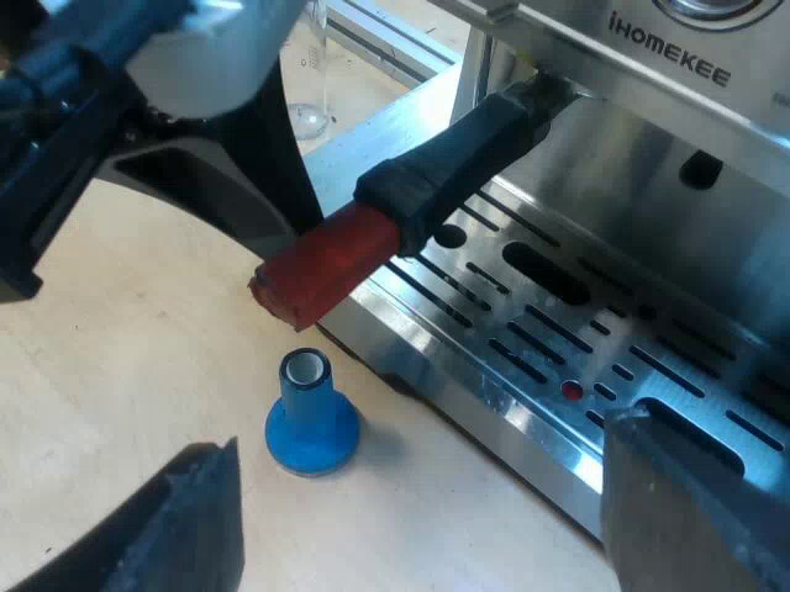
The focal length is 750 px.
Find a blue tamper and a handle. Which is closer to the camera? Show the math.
Blue tamper: at (311, 419), depth ≈ 37.8 cm
Handle: at (456, 160), depth ≈ 25.7 cm
Depths: 25.7 < 37.8
Closer to the camera: handle
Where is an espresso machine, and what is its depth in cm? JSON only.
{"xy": [665, 234], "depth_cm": 39.9}
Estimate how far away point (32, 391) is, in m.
0.427
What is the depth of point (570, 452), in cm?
35.4
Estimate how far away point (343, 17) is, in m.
0.621
